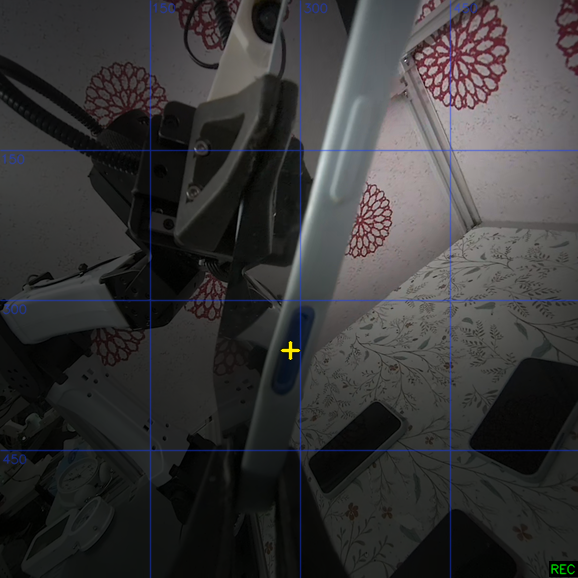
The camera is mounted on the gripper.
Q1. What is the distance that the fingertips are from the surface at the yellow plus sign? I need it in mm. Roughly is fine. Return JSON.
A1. {"answer_mm": 45}

